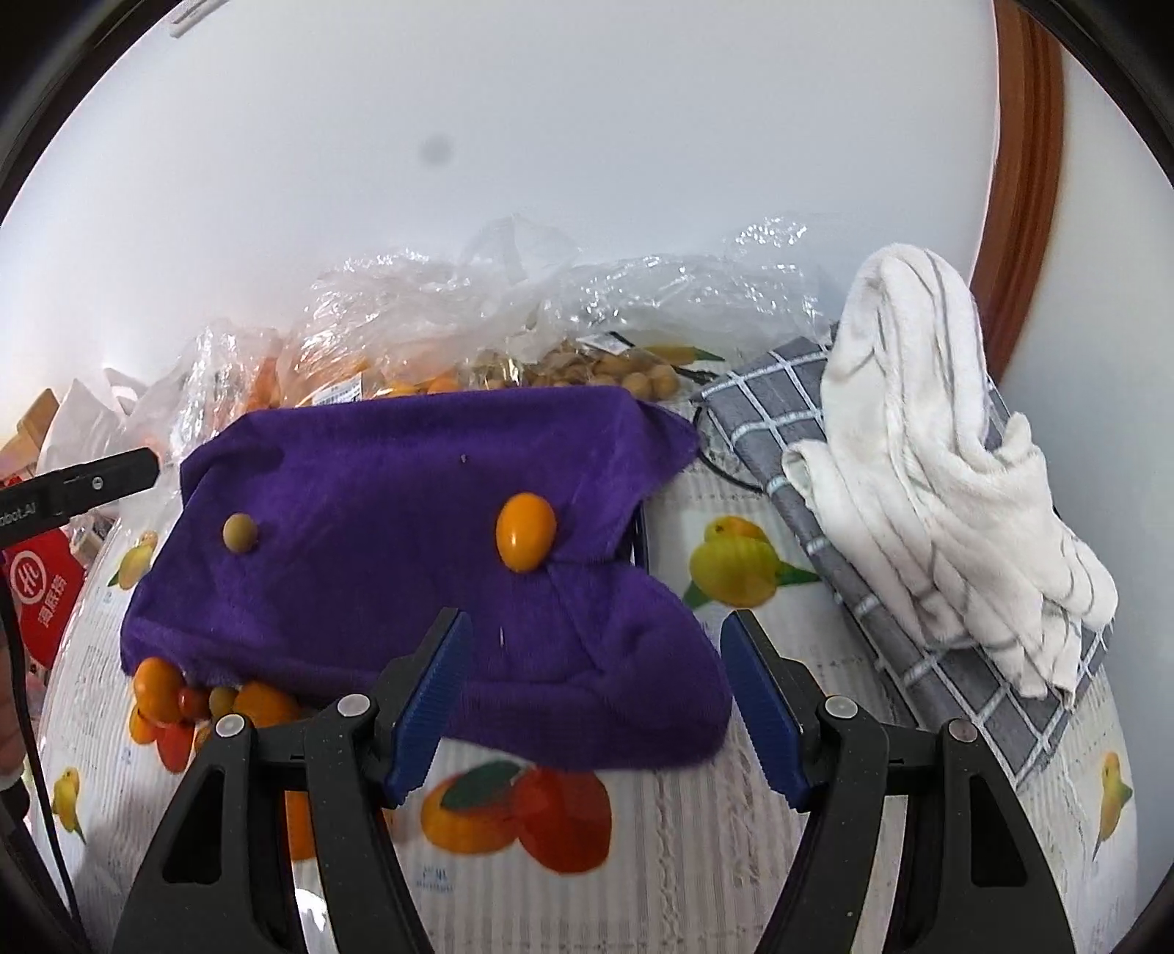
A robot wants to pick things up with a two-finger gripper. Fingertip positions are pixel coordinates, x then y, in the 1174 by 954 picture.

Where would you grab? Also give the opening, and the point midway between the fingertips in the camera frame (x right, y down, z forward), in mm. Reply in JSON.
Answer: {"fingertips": [[220, 571], [272, 509]], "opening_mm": 61, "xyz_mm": [-245, 28, 246]}

